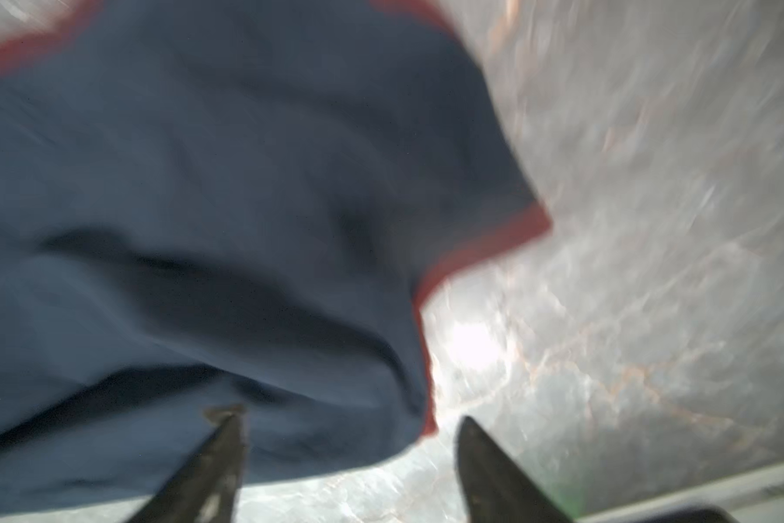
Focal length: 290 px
The forward distance from the fingertips along the approach axis to the red-trimmed hem at x=430, y=426 is 0.066 metres.
Compared with the fingertips, the red-trimmed hem at x=430, y=426 sits off to the side by 0.055 metres to the right.
